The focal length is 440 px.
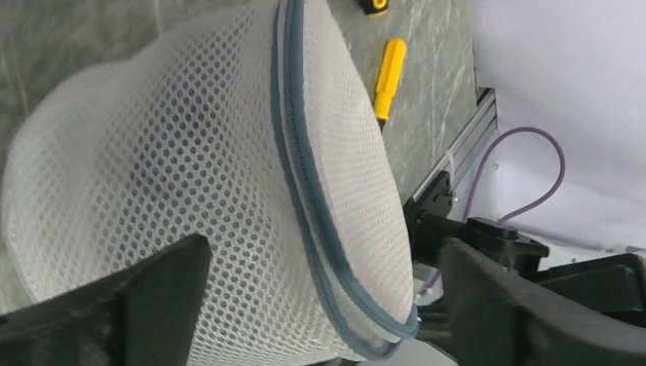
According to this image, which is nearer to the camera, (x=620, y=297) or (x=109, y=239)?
(x=109, y=239)

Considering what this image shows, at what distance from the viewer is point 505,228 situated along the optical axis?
45.6cm

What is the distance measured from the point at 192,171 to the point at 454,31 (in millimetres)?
484

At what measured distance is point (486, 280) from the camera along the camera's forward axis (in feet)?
0.327

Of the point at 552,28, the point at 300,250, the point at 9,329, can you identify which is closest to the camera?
the point at 9,329

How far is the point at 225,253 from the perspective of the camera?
0.503ft

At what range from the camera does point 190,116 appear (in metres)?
0.156

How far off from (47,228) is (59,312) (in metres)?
0.101

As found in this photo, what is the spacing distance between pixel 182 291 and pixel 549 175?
2.388ft

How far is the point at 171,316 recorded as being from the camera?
0.112m

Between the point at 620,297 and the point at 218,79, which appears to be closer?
the point at 218,79

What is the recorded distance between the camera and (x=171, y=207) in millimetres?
155

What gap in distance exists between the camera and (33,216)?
0.173m

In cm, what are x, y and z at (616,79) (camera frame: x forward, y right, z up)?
(56.5, 38.6, 13.6)

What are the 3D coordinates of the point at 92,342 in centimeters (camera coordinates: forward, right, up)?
(7.8, -4.0, -2.8)

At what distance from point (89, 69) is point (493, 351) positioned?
22.8 centimetres

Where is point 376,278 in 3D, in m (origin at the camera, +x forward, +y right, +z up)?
(0.187, 0.023, -0.040)

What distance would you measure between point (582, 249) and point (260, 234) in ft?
2.529

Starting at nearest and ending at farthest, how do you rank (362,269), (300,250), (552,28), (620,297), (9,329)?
(9,329), (300,250), (362,269), (620,297), (552,28)

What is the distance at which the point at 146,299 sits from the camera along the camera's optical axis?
0.323 ft

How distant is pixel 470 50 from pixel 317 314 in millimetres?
532

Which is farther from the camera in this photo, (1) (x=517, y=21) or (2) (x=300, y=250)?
(1) (x=517, y=21)

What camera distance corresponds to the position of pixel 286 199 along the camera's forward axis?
15.1 centimetres
